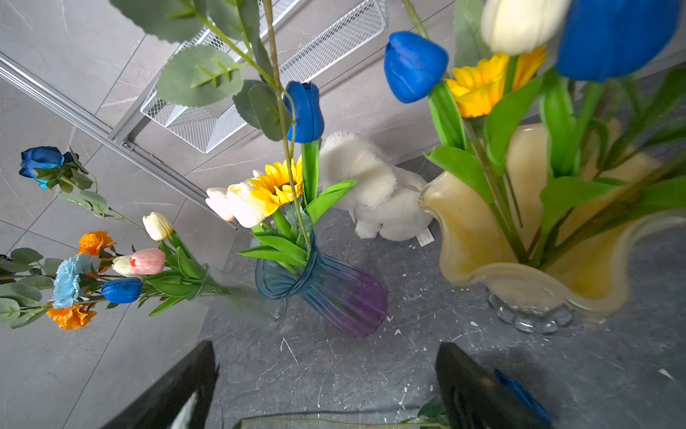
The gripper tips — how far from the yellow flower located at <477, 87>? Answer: approximately 186 mm
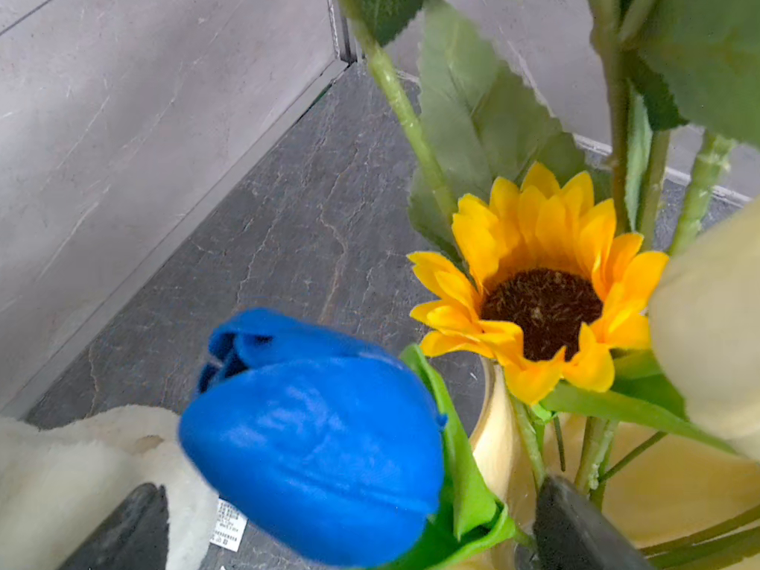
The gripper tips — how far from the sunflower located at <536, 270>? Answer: approximately 98 mm
